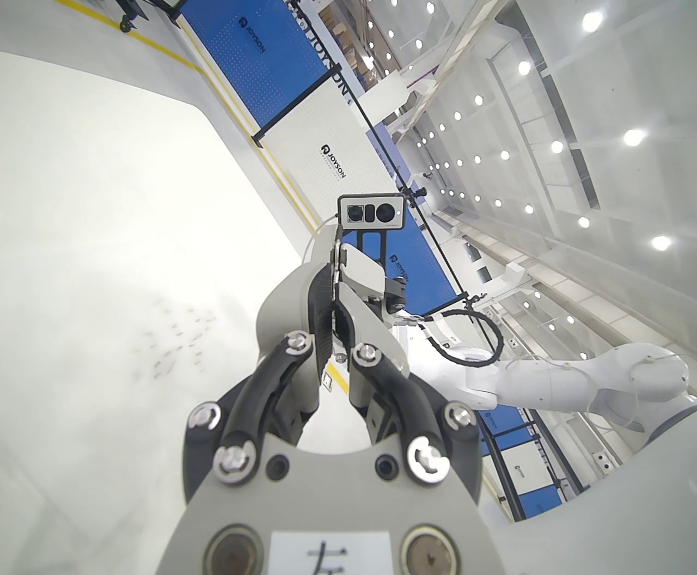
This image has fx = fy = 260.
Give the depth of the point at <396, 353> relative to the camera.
9.3 cm
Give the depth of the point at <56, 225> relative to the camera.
21.0 cm
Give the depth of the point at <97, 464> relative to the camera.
16.8 cm
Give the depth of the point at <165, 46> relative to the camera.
198.8 cm
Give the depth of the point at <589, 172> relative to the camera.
443.9 cm
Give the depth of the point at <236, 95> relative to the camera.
262.5 cm
